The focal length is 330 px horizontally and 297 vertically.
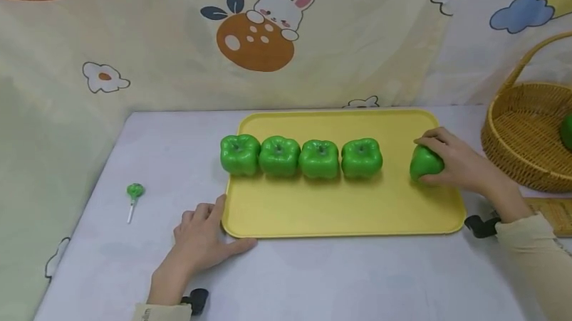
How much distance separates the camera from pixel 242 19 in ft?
1.714

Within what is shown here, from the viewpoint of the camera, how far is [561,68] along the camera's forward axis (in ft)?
1.967

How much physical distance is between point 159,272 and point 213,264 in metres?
0.072

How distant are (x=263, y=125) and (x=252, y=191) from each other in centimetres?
17.4

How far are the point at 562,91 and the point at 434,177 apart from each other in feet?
1.281

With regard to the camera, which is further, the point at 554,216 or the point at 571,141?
the point at 571,141

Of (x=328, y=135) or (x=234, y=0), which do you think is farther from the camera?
(x=328, y=135)

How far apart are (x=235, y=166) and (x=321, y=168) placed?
0.502 ft

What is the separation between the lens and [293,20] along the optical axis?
501 millimetres

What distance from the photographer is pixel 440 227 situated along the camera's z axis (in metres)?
0.551

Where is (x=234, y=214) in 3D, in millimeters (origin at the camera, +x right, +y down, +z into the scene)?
(-87, 104, 611)

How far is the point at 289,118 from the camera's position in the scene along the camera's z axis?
0.732 meters

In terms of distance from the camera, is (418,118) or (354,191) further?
(418,118)

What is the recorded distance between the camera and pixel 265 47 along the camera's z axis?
1.841 feet

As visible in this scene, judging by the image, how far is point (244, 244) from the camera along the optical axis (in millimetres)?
577

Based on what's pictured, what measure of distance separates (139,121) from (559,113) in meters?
0.921

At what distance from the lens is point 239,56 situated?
592 millimetres

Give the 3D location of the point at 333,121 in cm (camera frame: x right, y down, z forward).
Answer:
(10.4, -9.6, 71.8)

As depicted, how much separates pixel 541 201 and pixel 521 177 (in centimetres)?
5.8

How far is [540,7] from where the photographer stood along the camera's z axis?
0.480 m

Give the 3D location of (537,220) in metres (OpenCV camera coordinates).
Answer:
(0.329, 0.088, 0.407)
